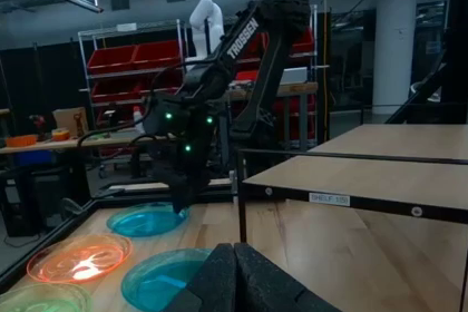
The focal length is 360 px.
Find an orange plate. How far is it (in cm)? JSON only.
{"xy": [83, 257], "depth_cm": 57.1}
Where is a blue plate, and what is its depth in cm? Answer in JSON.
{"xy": [154, 281], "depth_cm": 48.0}
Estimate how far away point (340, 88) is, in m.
4.014
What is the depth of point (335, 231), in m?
0.581
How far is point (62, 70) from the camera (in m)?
4.270
